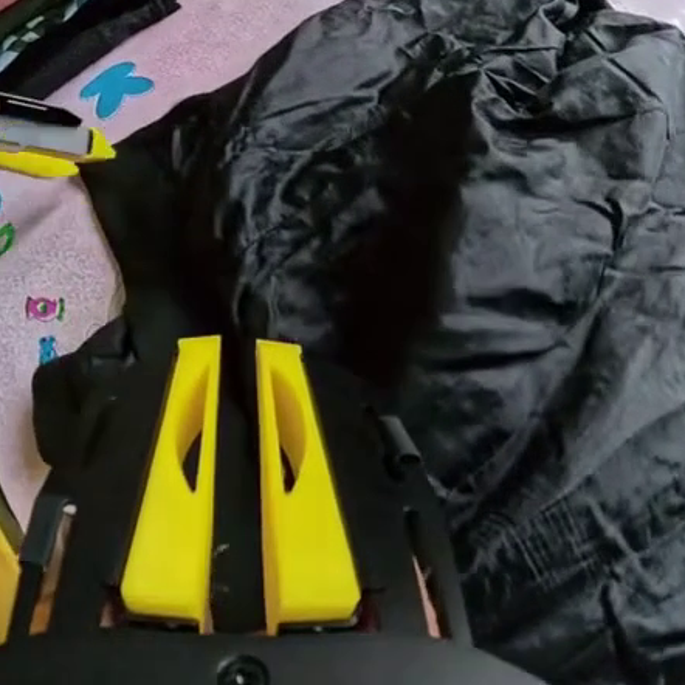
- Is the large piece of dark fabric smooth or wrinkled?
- It is wrinkled.
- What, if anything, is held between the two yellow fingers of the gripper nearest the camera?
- Nothing visible
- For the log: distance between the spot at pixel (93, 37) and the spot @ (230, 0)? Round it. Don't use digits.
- Eighteen centimetres
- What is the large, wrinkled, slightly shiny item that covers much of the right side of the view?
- A black garment or piece of fabric
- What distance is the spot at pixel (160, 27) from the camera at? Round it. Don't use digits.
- Forty-three centimetres
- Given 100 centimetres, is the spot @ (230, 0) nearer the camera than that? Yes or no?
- Yes
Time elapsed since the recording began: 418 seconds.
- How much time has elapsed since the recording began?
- 418 seconds
